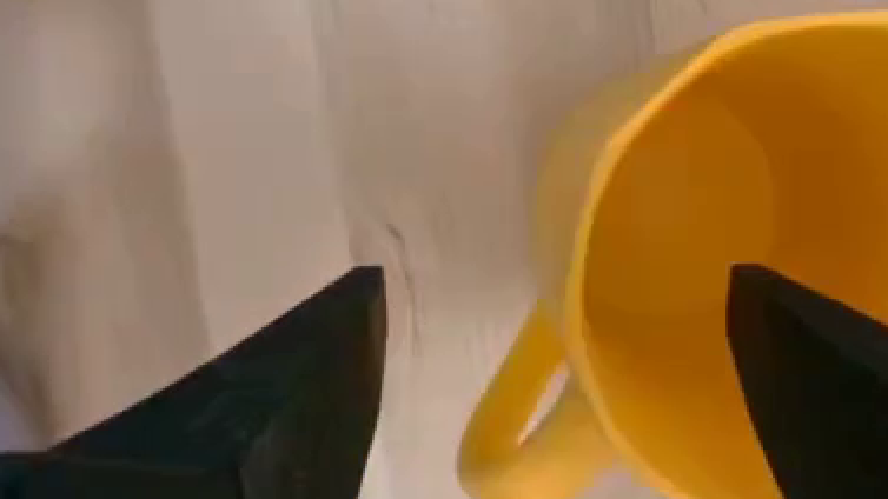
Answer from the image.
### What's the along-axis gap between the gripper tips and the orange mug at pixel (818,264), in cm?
Around 7.1 centimetres.

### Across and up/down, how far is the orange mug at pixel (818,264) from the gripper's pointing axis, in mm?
69 millimetres to the right, 33 millimetres down.

